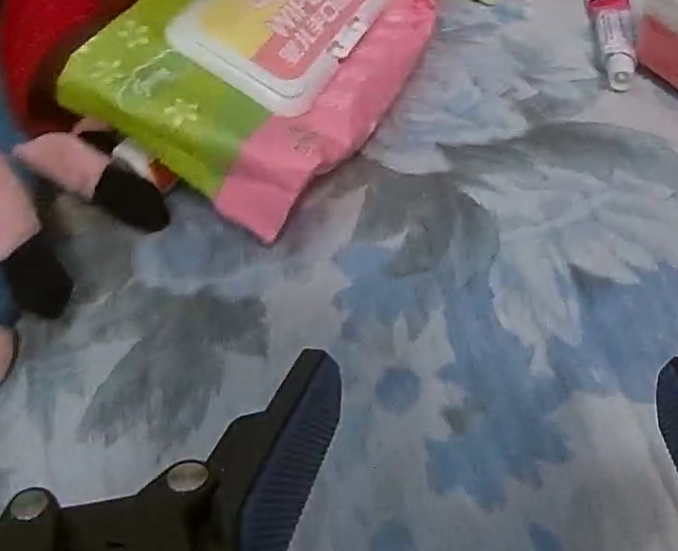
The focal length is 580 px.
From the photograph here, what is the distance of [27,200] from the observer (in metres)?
0.18

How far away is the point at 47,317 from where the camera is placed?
185 millimetres

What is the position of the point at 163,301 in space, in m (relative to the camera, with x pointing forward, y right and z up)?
(0.201, -0.063, -0.010)

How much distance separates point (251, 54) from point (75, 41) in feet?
0.23

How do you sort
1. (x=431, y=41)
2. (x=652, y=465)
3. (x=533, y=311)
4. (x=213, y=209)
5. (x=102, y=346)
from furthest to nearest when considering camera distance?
(x=431, y=41) > (x=213, y=209) > (x=102, y=346) > (x=533, y=311) > (x=652, y=465)

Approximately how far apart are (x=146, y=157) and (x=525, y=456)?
0.16 m

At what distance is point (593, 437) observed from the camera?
0.486 ft

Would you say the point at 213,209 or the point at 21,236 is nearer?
the point at 21,236

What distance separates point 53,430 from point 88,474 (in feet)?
0.07

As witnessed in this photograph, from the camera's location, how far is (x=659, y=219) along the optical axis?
0.18 metres

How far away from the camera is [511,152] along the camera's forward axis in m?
0.21

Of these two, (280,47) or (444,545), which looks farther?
(280,47)

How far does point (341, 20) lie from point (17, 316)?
0.17 m

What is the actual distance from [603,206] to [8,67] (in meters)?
0.24

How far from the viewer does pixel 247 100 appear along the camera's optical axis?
190 millimetres

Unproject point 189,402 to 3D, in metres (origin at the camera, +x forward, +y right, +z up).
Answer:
(0.178, -0.049, -0.040)

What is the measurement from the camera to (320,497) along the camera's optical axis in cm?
15.5

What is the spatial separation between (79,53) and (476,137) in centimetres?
15.4

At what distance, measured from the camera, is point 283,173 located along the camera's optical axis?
185 mm

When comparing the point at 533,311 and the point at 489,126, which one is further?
the point at 489,126

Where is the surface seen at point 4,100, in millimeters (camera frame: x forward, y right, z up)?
(190, -133, 60)

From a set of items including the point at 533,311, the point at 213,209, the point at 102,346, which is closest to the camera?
the point at 533,311

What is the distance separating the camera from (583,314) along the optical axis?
0.555 ft
